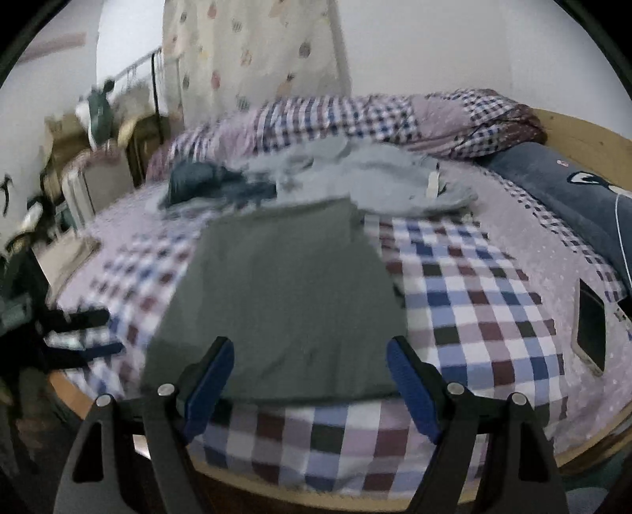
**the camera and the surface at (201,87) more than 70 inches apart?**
No.

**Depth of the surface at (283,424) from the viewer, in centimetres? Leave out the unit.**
16.1

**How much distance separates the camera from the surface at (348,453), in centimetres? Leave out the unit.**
13.9

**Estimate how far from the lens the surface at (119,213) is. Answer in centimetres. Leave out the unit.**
63.9

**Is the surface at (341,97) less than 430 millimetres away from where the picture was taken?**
No.

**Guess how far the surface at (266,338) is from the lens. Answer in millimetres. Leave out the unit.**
201

